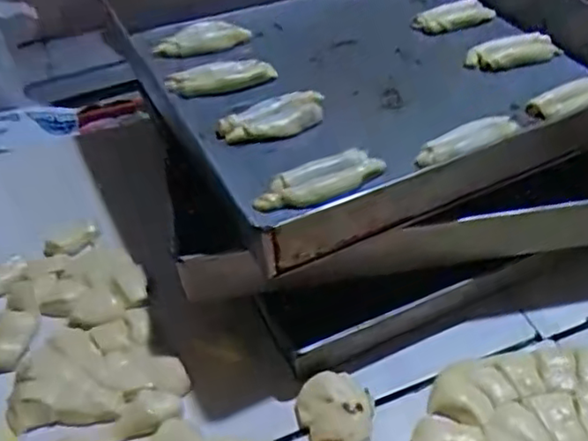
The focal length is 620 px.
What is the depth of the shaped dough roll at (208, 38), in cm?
70.2
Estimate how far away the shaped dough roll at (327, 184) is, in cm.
53.3
